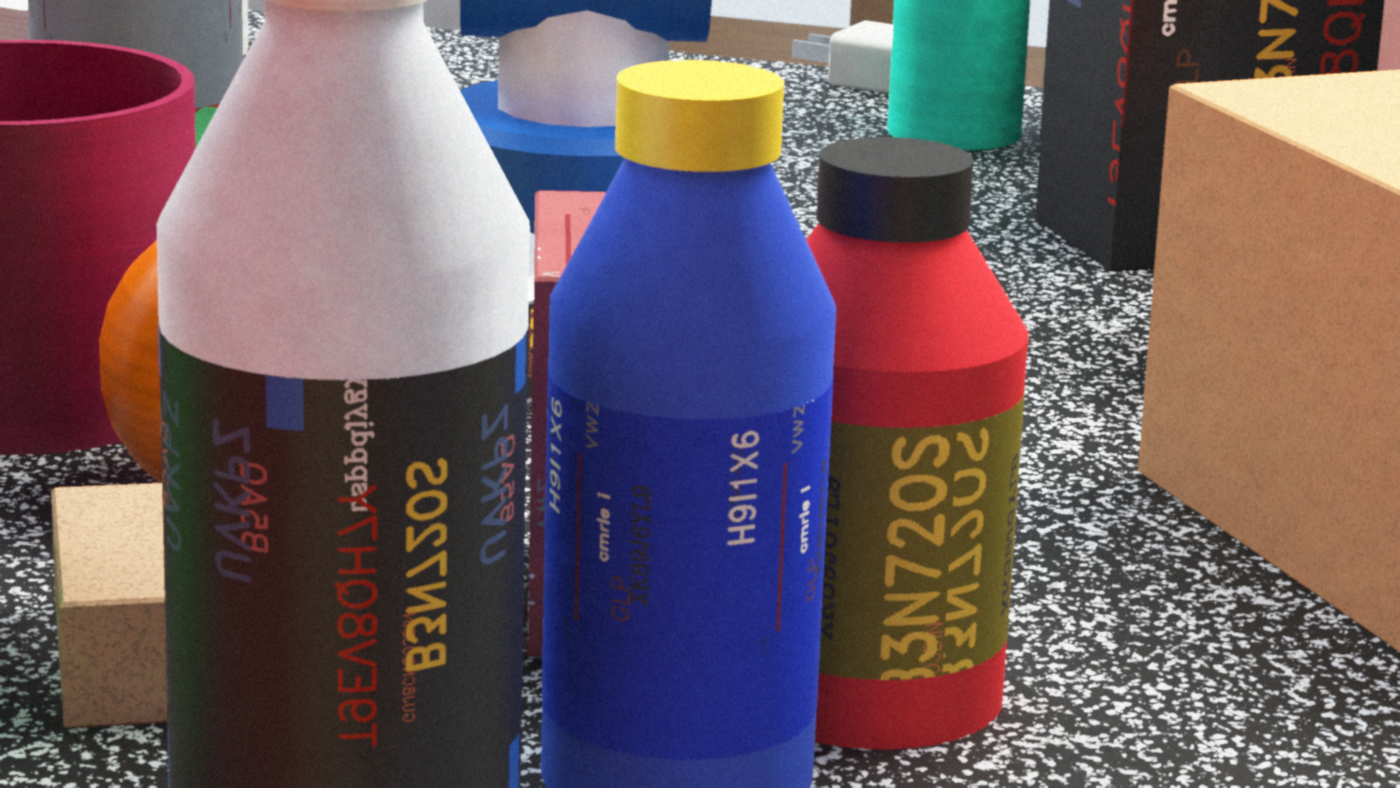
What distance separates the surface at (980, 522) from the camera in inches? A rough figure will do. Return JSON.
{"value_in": 25}

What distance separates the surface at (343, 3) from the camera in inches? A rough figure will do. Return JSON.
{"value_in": 20}

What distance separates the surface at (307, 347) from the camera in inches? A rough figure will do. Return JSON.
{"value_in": 20}

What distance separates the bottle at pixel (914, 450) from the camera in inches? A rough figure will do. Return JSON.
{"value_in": 24}

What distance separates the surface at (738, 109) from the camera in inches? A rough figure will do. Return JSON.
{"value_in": 22}

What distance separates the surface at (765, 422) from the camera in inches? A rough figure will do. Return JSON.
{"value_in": 23}

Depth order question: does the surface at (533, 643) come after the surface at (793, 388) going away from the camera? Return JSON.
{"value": true}

